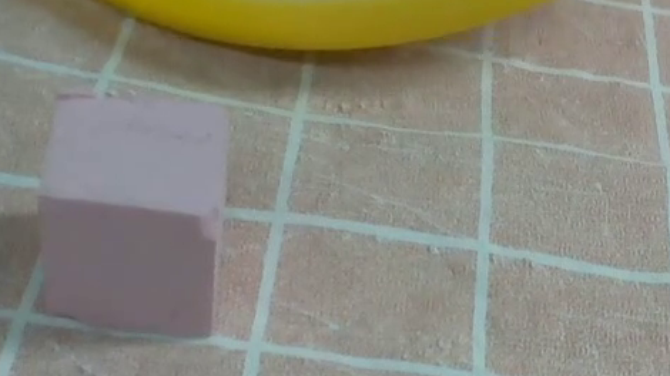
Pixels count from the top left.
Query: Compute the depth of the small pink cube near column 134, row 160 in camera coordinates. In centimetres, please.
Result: 25.5 centimetres
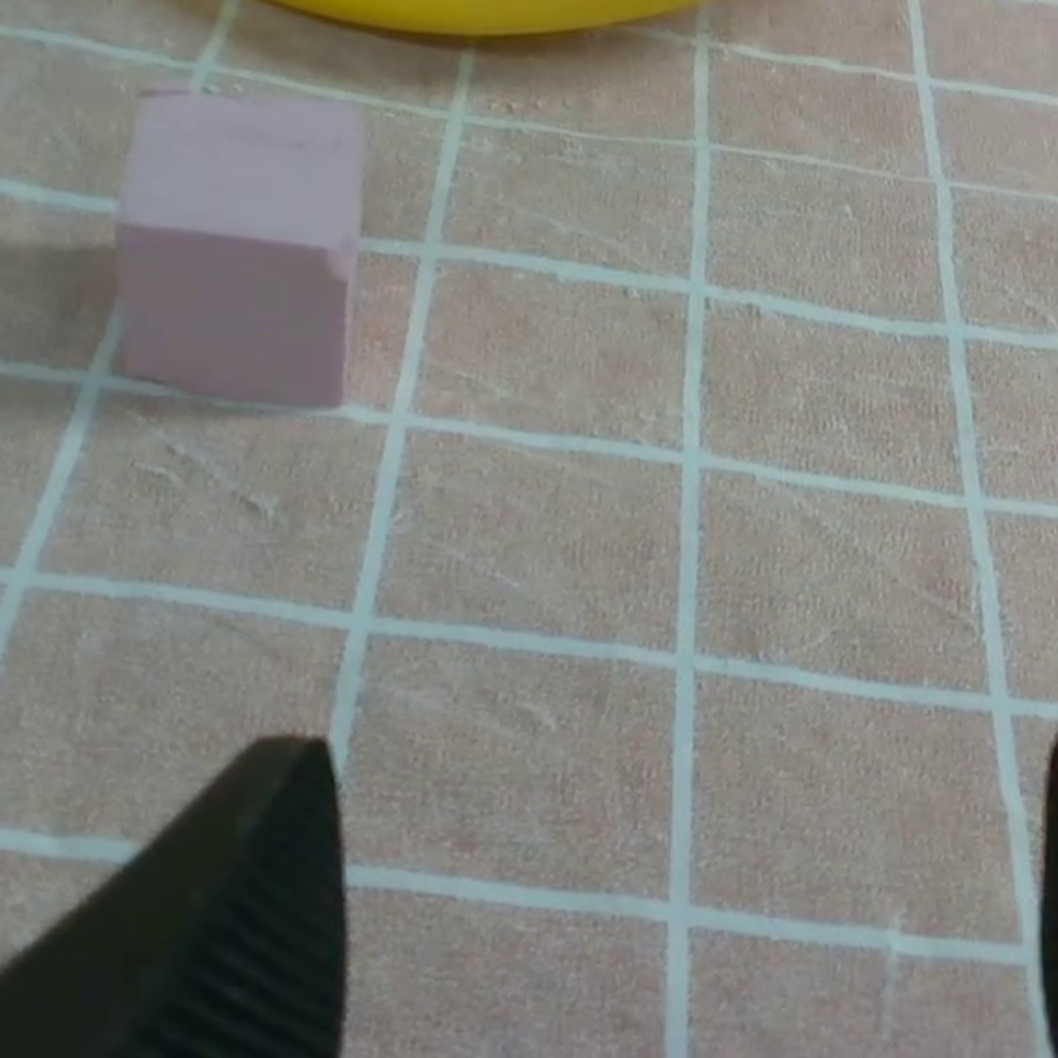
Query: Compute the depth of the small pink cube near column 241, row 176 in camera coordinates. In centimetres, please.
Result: 25.5 centimetres
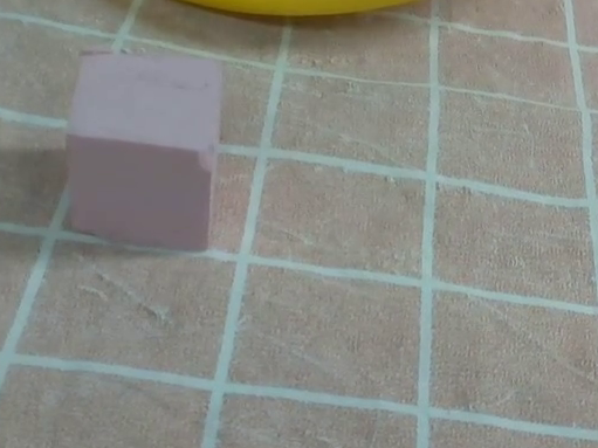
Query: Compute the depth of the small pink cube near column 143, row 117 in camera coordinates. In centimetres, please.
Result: 25.2 centimetres
